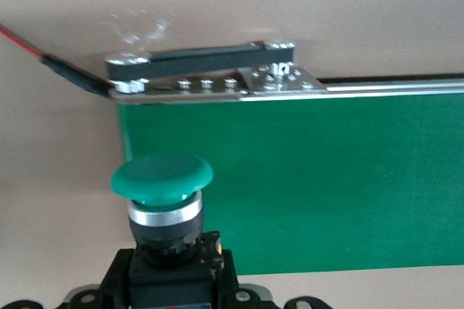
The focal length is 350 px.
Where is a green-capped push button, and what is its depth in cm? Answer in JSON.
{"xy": [155, 180], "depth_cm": 12.6}
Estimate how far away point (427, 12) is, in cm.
26.3
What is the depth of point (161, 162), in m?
0.144
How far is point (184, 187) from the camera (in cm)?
12.5
